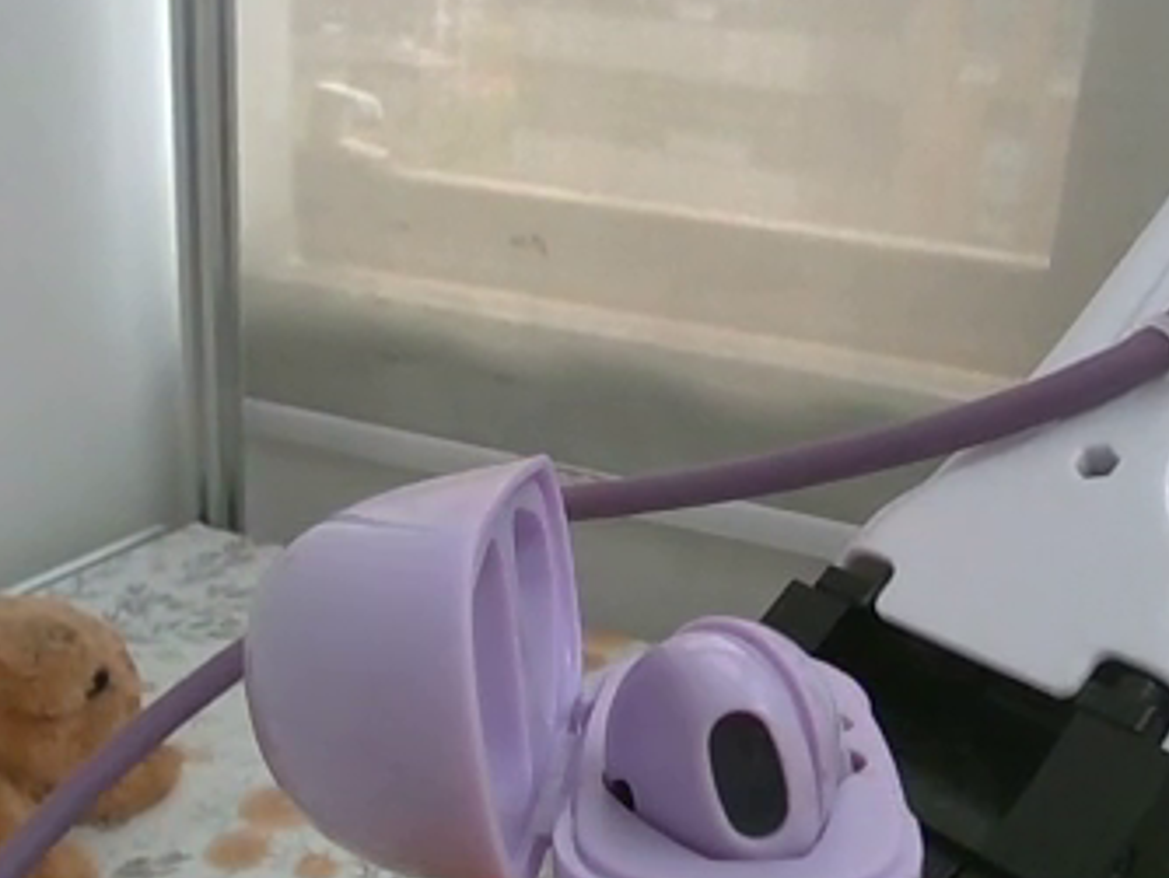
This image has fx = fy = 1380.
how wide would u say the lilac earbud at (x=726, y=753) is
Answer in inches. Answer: 0.5 in.
